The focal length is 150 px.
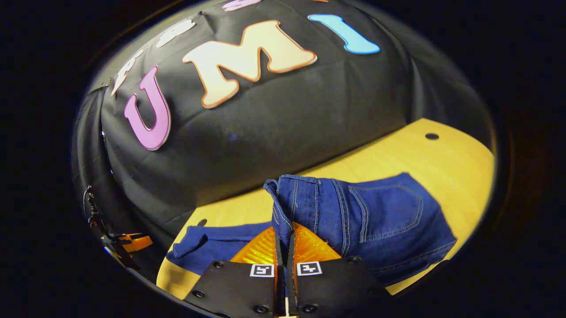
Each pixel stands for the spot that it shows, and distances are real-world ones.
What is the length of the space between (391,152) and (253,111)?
44.4 centimetres

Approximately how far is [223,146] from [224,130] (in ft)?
0.193

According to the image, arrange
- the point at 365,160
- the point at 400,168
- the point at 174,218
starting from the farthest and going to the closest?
the point at 174,218 → the point at 365,160 → the point at 400,168

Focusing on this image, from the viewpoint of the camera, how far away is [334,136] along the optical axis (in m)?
0.415

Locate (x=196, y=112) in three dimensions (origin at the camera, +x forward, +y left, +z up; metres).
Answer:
(0.344, 0.261, 0.169)

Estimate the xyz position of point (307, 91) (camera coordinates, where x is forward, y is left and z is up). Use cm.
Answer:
(34.2, -6.5, 22.3)

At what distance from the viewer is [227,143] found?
0.401 m

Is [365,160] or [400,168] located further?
[365,160]

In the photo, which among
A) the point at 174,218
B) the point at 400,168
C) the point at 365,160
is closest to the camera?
the point at 400,168

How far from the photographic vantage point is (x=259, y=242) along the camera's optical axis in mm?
97

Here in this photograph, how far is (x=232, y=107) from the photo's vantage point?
1.151 ft

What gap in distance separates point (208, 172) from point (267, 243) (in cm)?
43.7

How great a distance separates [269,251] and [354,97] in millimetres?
462

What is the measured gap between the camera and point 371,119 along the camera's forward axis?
1.288ft

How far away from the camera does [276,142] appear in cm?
41.2

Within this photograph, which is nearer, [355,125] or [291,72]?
[291,72]

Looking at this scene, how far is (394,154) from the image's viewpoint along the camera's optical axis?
340mm

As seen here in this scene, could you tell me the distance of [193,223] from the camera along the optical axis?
44.4cm

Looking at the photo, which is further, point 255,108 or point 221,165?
point 221,165

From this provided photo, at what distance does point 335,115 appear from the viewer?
380 millimetres

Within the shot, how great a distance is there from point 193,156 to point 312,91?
0.445 metres

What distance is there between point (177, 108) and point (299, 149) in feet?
1.409

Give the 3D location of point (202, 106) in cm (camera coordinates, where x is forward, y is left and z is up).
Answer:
(33.7, 23.7, 18.7)
